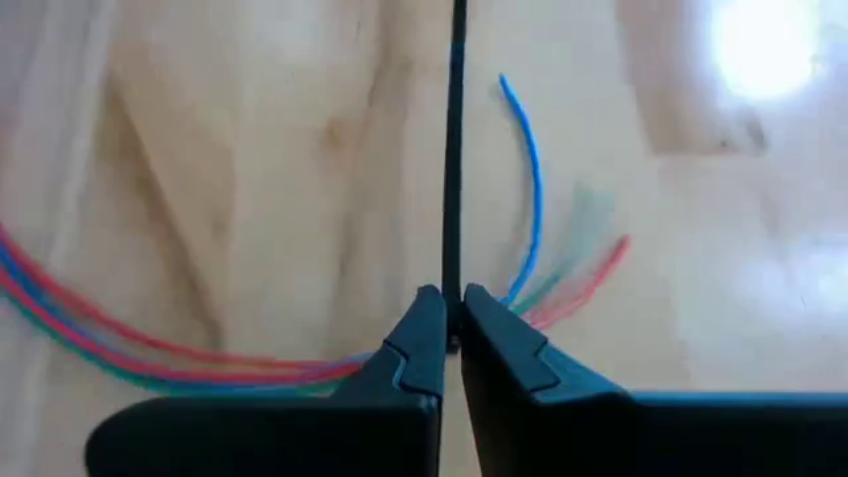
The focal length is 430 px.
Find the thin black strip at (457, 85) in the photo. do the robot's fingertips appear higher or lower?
Lower.
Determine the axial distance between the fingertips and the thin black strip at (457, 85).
About 57 mm.
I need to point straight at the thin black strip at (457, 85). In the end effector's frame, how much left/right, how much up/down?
1 mm right, then 53 mm up.
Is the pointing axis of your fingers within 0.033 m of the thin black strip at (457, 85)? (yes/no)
no
